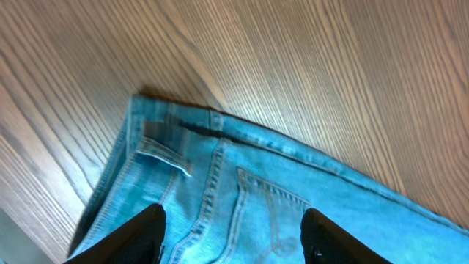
Tell me how far the end effector's fingertips are from the jeans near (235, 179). (Unit: cm)
Answer:
18.6 cm
Tell me how far the end effector's fingertips are from the gaping pocket near (262, 242). (Unit: cm)
Answer:
23.0 cm
